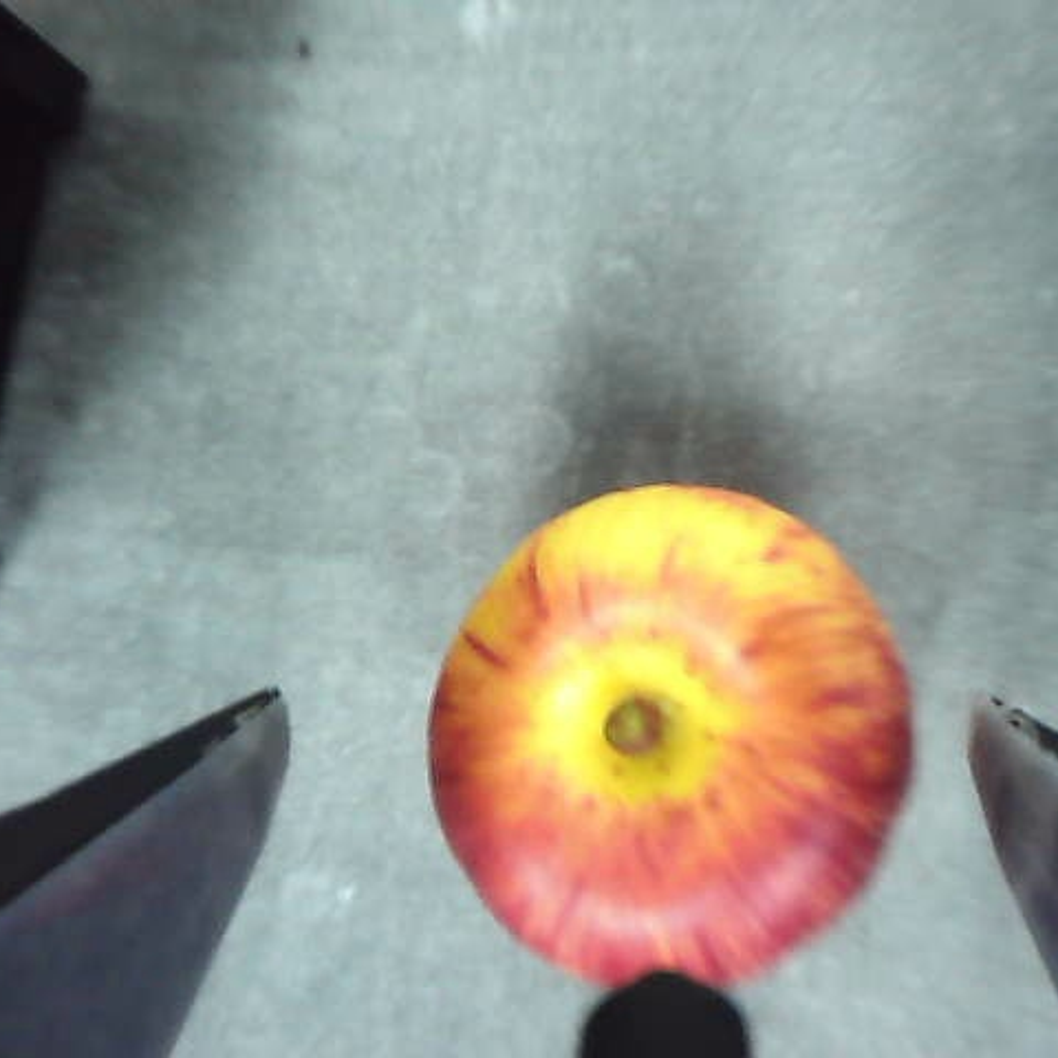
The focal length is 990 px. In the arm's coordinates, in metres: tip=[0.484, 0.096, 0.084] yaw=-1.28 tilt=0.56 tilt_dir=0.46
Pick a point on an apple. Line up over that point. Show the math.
Apple: at (668, 728)
Where the gripper would land: (651, 717)
Offset right in the image ~ 0.003 m
Offset up in the image ~ -0.002 m
Image right, in the arm's axes = (cos(yaw), sin(yaw)) = (cos(-1.28), sin(-1.28)) = (0.287, -0.958)
Image up, in the arm's axes = (-sin(yaw), cos(yaw)) = (0.958, 0.287)
Move = offset right * image right + offset up * image up = 0.003 * (0.287, -0.958) + (-0.002) * (0.958, 0.287) = (-0.001, -0.003) m
Goal = tip + move = (0.484, 0.096) + (-0.001, -0.003) = (0.483, 0.093) m
Length of the move = sqrt((-0.001)**2 + (-0.003)**2) = 0.003 m
Lined up already (within 0.02 m)? 0.003 < 0.02, so yes
